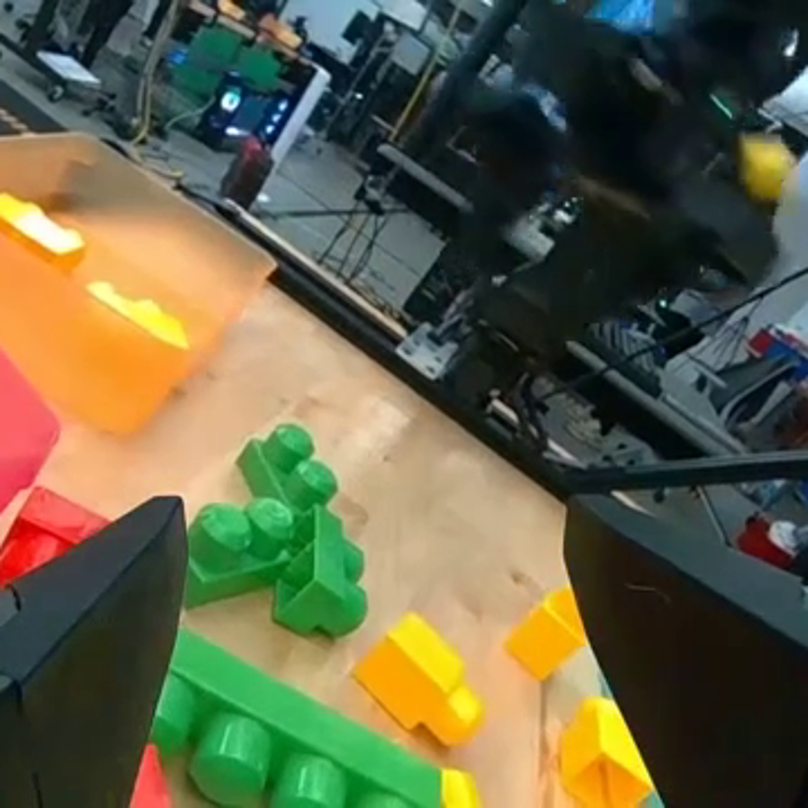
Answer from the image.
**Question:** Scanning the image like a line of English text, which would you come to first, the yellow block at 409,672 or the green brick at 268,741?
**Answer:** the green brick

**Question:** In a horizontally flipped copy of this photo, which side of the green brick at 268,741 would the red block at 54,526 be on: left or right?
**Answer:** right

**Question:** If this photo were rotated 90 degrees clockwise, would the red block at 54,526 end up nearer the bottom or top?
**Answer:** top

